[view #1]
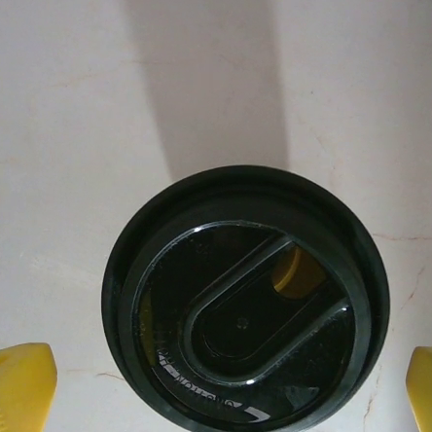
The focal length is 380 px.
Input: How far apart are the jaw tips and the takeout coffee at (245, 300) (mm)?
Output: 18 mm
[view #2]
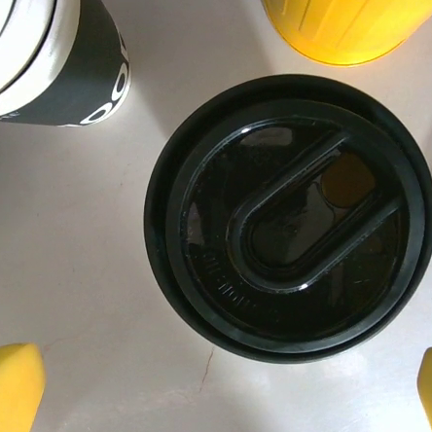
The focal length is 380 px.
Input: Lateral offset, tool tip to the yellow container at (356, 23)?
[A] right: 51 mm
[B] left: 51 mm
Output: [A]
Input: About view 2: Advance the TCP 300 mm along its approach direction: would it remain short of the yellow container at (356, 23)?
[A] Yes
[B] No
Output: [B]
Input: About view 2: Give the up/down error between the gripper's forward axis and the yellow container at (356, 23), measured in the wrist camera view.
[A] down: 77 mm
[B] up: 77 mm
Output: [B]
